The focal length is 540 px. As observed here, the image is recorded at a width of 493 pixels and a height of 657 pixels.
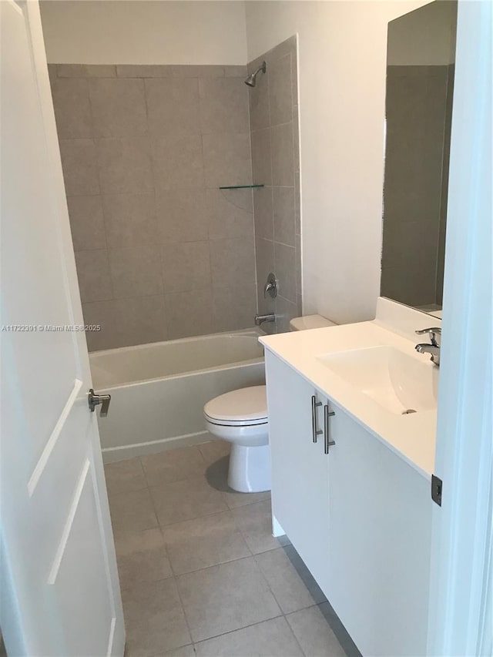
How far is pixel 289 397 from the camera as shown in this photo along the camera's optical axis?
5.95 feet

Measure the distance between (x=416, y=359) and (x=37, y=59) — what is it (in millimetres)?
1336

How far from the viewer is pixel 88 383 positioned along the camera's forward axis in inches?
58.6

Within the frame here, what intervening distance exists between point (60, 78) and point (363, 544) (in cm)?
288

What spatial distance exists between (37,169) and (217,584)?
62.5 inches

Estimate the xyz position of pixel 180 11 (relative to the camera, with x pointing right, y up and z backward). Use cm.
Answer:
(-38, 183, -310)

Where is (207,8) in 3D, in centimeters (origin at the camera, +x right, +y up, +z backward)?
(-23, 188, -314)

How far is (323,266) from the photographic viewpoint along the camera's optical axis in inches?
104

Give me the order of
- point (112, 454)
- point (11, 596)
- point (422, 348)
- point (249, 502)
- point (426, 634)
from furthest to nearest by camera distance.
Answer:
1. point (112, 454)
2. point (249, 502)
3. point (422, 348)
4. point (426, 634)
5. point (11, 596)

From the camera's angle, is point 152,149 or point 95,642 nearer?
point 95,642

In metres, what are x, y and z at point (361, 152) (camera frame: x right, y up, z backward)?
(0.46, 0.71, -2.15)

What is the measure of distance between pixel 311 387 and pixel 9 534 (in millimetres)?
1011

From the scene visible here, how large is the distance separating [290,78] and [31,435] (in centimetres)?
237

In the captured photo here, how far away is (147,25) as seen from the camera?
3078 mm

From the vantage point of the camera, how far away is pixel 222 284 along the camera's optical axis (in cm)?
362

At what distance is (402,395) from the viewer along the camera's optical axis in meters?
1.78

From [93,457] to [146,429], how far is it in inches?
59.4

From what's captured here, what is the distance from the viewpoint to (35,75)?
1.14 m

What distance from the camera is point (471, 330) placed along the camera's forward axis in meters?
0.75

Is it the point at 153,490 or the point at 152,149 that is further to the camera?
the point at 152,149

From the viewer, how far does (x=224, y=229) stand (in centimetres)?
352

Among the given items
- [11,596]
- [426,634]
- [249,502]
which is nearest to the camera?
[11,596]

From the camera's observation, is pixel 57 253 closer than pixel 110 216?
Yes
